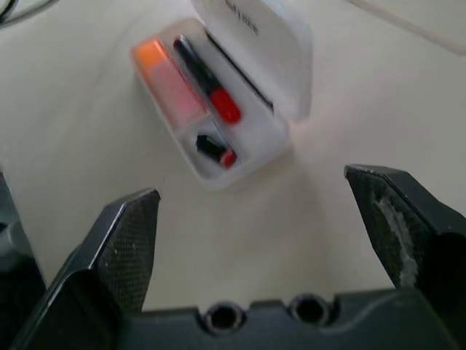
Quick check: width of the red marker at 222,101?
16 mm
